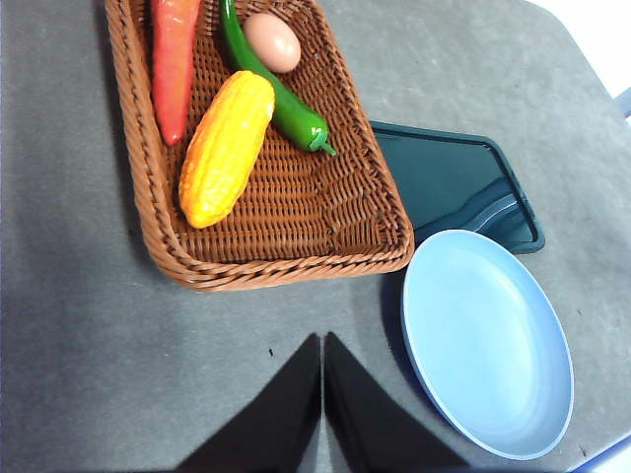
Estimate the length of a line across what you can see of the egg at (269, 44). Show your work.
True span ≈ 4.2 cm
Opposite edges: (256, 53), (292, 29)
Span in the image = sqrt((292 - 256)^2 + (53 - 29)^2) = 43 px
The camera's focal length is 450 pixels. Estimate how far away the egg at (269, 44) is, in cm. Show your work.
Distance from the camera = focal length * true span / span in the image = 450 * 4.2 / 43 = 44.0 cm
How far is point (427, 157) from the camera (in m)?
0.514
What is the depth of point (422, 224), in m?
0.456
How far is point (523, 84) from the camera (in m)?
0.760
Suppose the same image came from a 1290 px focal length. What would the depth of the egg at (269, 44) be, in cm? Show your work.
Distance from the camera = focal length * true span / span in the image = 1290 * 4.2 / 43 = 126.0 cm
